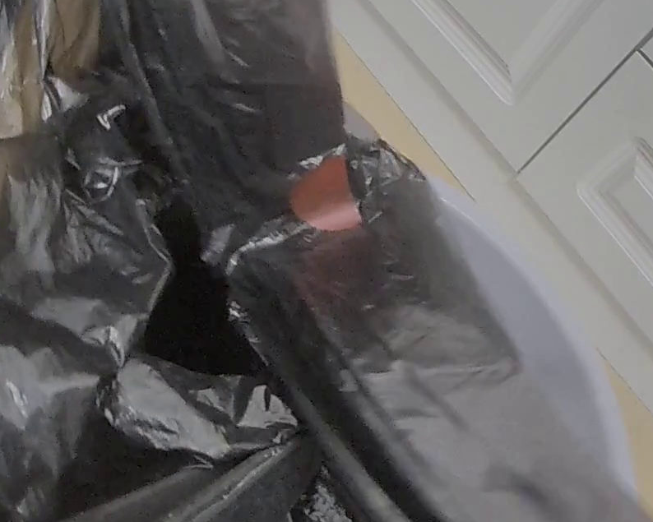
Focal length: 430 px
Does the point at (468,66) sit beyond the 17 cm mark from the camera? yes
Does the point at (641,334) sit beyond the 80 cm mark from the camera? no
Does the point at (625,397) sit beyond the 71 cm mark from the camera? no
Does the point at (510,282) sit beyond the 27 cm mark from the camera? no
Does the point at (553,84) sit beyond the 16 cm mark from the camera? yes
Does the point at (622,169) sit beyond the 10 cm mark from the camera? yes
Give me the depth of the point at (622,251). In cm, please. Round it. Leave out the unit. 32
